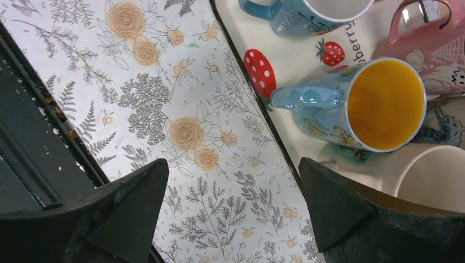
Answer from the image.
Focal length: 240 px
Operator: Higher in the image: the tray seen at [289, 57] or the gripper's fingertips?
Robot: the tray seen at [289, 57]
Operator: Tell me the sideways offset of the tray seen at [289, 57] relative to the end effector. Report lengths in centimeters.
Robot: 7 centimeters right
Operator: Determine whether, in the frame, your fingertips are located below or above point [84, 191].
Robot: above
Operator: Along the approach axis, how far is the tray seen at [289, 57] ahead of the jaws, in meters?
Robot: 0.19 meters
